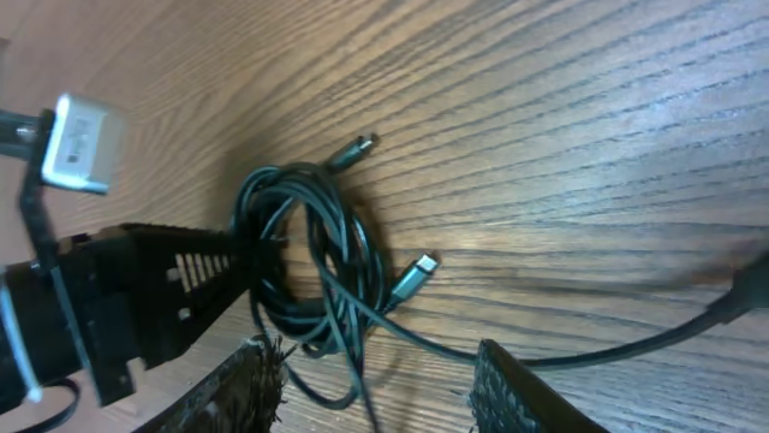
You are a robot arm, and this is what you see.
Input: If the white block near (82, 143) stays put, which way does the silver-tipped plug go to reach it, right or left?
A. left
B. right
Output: A
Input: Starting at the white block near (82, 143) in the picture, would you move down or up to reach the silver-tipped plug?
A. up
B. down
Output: B
